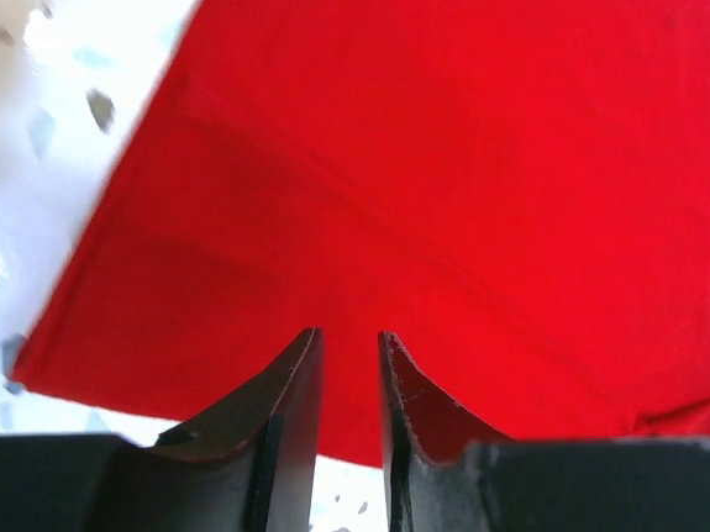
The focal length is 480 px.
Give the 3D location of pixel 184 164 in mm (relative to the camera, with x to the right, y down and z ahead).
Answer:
(-61, -36, 175)

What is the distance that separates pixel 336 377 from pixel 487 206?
0.112 m

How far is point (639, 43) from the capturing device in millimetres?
257

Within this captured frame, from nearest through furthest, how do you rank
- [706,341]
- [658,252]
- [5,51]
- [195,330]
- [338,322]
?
[5,51]
[195,330]
[338,322]
[658,252]
[706,341]

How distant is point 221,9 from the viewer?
0.544 feet

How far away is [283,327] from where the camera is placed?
0.209 m

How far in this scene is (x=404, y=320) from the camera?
23.6 cm

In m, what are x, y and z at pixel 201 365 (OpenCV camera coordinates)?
(-0.062, 0.041, 0.198)

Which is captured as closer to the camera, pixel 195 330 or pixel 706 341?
pixel 195 330

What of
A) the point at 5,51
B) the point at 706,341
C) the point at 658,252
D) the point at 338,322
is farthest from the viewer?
the point at 706,341

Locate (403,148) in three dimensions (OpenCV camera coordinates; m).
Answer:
(0.021, -0.052, 0.211)

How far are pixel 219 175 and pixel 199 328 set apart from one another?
0.061 meters

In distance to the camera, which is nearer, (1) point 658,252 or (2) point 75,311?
(2) point 75,311

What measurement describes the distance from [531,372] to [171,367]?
0.207m

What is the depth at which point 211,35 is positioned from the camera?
0.547ft

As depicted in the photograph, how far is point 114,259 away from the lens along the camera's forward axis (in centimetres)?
17.4

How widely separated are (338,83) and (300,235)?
0.207 ft

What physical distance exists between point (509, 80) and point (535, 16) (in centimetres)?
3.2

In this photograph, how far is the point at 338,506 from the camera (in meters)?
0.254

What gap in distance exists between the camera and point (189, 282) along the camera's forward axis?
187 mm

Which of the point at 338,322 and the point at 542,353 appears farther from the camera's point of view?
the point at 542,353

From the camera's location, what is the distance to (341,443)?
0.789ft

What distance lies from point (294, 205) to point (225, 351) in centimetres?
6.6
